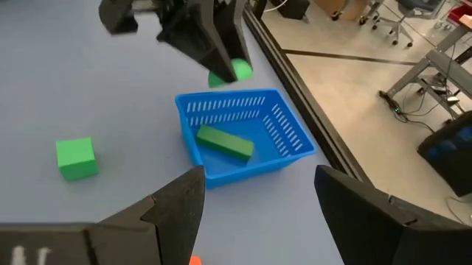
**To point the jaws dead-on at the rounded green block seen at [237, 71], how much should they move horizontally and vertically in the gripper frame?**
1.0 cm left, 3.1 cm up.

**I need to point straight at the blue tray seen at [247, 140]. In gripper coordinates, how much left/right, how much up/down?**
0.3 cm right, 7.2 cm down.

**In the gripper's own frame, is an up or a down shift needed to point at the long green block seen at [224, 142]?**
Down.

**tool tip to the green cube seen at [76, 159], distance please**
About 19.6 cm.

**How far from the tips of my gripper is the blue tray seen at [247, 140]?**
About 22.9 cm.

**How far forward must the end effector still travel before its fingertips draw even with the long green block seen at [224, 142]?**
About 18.8 cm.

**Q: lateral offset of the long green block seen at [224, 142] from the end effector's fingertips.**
2.7 cm left.

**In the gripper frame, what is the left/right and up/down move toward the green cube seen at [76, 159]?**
16.2 cm left, 4.5 cm down.

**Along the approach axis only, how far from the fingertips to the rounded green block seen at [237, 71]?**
About 14.2 cm.

